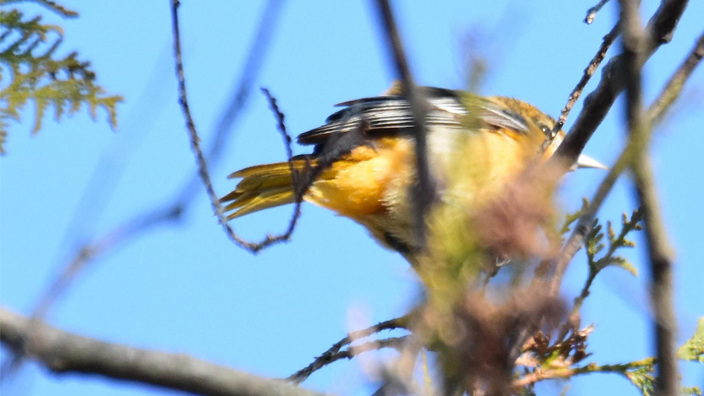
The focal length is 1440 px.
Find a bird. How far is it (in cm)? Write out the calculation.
Location: (386, 160)
Opposite edges: (221, 199), (563, 134)
Size in the image = √((563 − 221)² + (199 − 134)²) = 348 px
Actual size ≈ 14.7 cm
Depth = focal length × actual size / size in the image = 1440 × 14.7 / 348 = 60.8 cm
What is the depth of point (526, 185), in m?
0.32
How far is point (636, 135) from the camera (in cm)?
30.3
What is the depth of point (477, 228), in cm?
31.2
